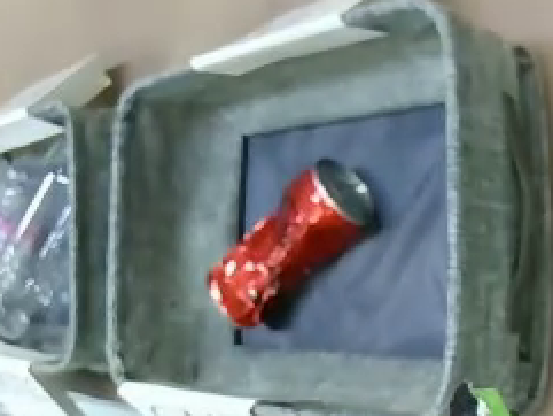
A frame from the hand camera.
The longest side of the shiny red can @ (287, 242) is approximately 5.2 inches.
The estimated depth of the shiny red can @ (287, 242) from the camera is 21.4 inches.
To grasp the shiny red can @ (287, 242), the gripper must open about 2.0 inches.
